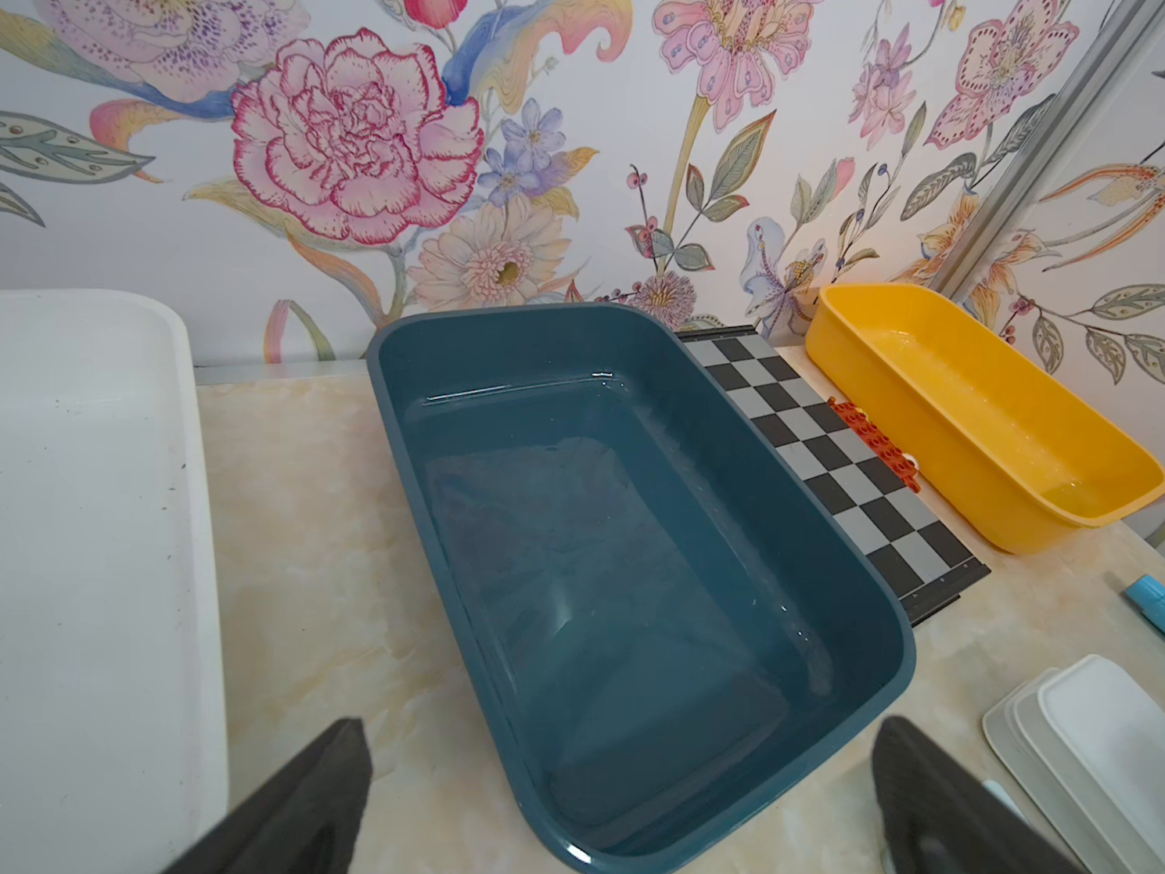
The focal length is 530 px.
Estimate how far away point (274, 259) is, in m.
0.388
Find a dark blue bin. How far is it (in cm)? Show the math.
Position in the image: (685, 634)
Edges: (419, 316), (776, 797)
Apparent size = sqrt((776 - 419)^2 + (797 - 316)^2) = 599 px
Physical size: about 35.0 cm
Depth = focal length * physical size / apparent size = 530 * 35.0 / 599 = 31.0 cm
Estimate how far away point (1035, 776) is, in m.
0.340
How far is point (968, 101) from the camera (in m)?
0.570
